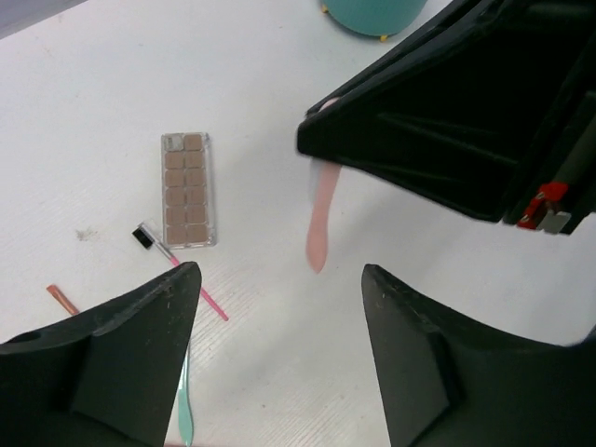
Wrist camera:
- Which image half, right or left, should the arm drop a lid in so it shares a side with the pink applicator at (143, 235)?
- left
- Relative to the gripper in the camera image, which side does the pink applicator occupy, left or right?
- left
